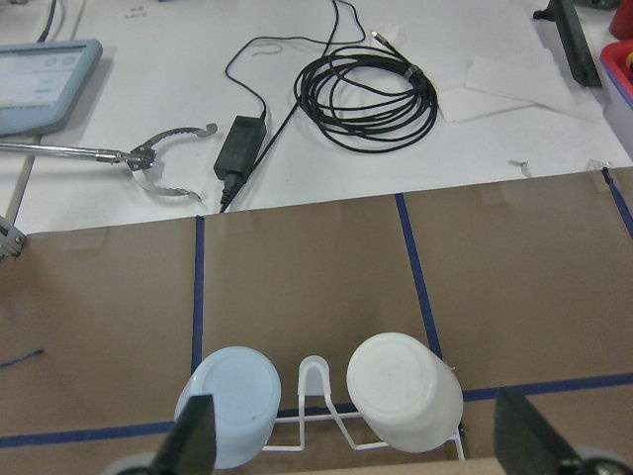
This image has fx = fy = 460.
Could you tell me the width of the IKEA cup near 403,388?
A) 6.1 cm
B) 3.1 cm

A

depth from camera for the IKEA cup near 403,388
A) 60.6 cm
B) 28.6 cm

B

Next: overall length of the IKEA cup near 403,388.
A) 16.0 cm
B) 8.6 cm

B

